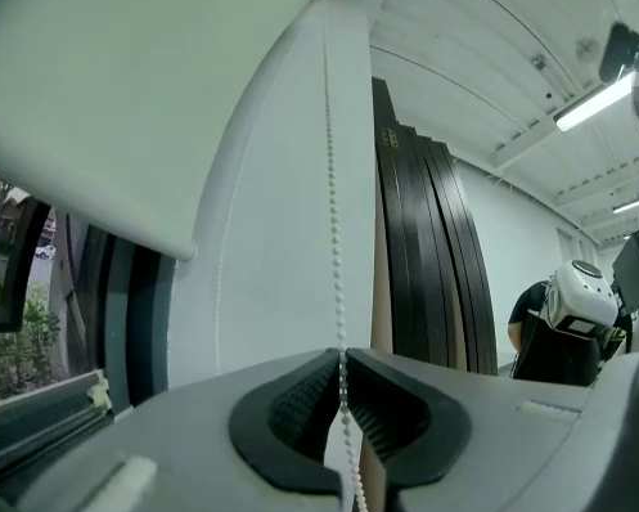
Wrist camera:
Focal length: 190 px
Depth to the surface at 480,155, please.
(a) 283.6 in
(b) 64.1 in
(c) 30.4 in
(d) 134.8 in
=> b
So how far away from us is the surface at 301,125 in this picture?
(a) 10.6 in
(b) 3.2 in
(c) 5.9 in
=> a
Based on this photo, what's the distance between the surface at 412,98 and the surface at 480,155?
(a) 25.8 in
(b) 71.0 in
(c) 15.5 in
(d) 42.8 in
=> d
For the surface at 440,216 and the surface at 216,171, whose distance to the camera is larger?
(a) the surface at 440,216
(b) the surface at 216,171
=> a
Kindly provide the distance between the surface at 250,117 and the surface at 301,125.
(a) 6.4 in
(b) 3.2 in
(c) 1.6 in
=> b
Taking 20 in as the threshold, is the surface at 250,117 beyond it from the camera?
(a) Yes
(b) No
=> b
